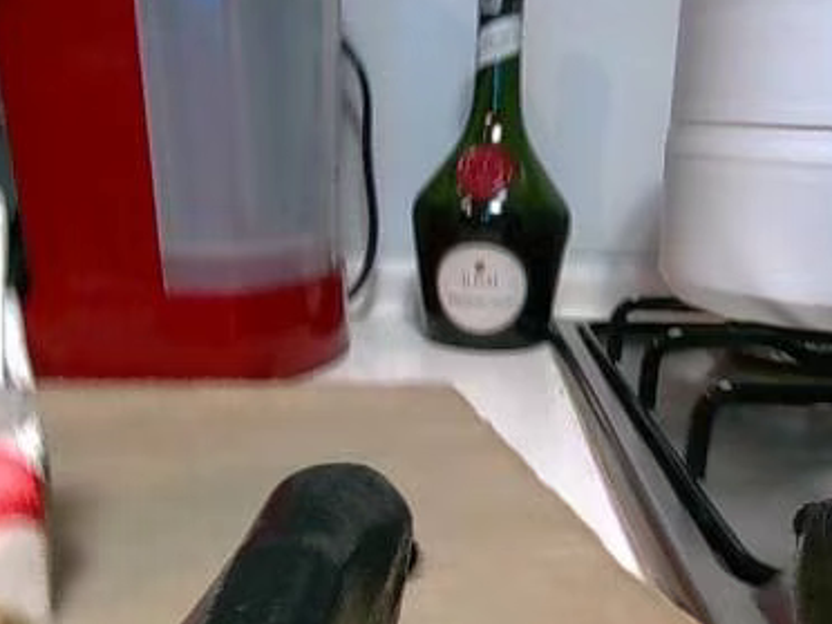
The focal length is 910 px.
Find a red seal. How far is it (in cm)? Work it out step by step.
Location: (486, 168)
Endpoints: (457, 173), (515, 173)
Apparent size = 515 - 457 = 58 px
Real size ≈ 3.6 cm
Distance from the camera = focal length × real size / apparent size = 910 × 3.6 / 58 = 56.5 cm
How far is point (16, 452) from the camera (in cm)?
22.8
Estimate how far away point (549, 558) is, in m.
0.29
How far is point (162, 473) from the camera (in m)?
0.35
